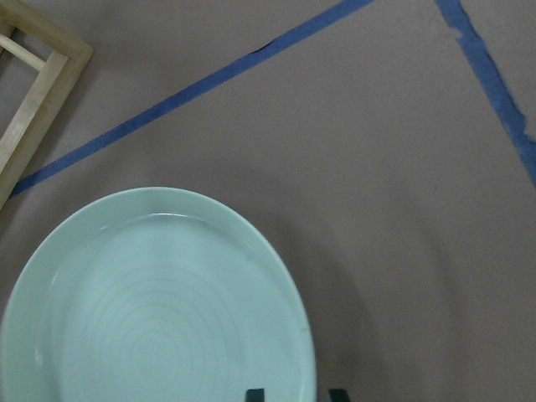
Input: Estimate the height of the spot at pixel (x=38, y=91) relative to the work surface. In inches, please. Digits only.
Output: 0.6
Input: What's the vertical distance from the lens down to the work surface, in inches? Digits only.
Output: 7.8
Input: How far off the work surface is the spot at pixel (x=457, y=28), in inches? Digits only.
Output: 0.0
